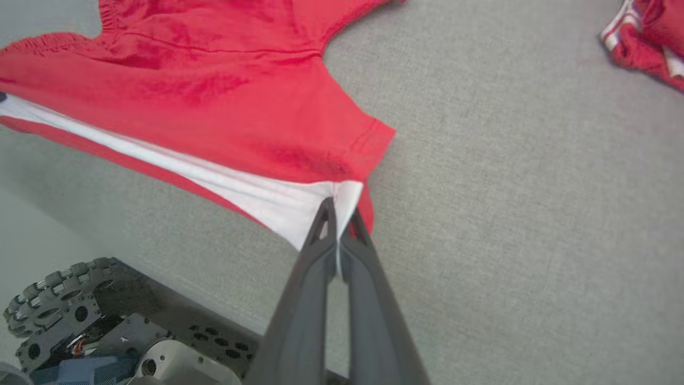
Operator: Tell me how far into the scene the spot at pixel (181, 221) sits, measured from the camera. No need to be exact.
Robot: Roughly 21 cm.
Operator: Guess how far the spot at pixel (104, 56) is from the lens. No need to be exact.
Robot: It's roughly 23 cm from the lens.
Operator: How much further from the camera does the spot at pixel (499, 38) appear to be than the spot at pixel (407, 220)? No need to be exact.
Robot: Something like 3 cm.
